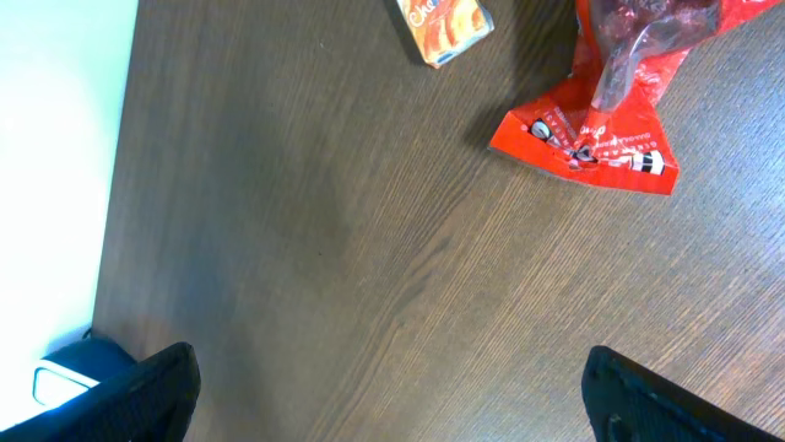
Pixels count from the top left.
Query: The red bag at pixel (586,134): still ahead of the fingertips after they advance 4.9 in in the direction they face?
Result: Yes
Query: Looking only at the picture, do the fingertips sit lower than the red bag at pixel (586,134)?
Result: Yes
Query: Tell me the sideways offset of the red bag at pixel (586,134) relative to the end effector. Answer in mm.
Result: Right: 122 mm
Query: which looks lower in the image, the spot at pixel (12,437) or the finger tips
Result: The spot at pixel (12,437)
